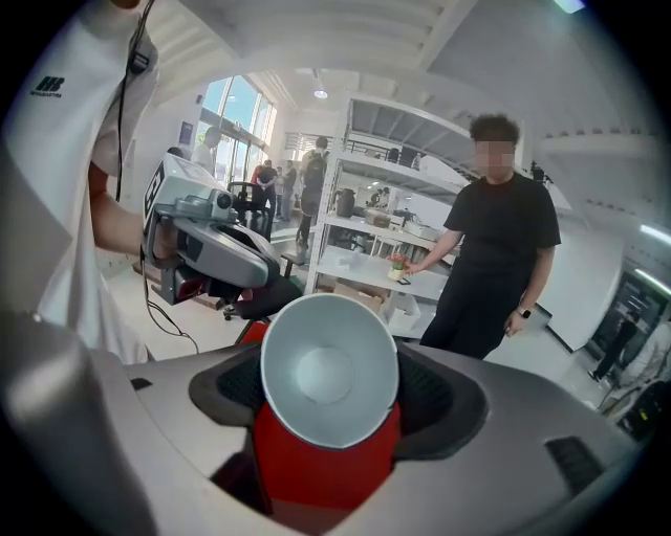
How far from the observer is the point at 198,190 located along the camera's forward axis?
0.454 feet

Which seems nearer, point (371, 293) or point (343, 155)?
point (343, 155)

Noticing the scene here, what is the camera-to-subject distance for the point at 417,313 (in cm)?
129.5

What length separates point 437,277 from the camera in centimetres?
155.9

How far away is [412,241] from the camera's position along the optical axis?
1037mm

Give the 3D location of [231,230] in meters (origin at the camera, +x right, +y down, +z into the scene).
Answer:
(-0.127, -0.044, 0.170)

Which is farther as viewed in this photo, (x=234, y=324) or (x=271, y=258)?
(x=234, y=324)

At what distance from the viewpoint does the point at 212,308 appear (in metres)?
1.366

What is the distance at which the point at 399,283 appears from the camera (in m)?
1.200

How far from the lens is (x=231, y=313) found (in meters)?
1.265

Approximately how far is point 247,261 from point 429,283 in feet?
5.196

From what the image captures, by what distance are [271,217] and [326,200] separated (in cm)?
63.3

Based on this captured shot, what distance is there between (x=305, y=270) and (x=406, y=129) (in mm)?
1779

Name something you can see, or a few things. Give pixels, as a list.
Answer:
- cup [327,378]

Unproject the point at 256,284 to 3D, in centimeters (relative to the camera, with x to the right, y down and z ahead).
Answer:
(-6.1, 1.4, 11.5)

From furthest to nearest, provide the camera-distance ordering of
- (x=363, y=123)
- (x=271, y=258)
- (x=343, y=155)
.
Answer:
(x=363, y=123) → (x=343, y=155) → (x=271, y=258)

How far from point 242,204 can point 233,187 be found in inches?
6.12

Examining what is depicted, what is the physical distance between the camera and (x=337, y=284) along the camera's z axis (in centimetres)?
128.6
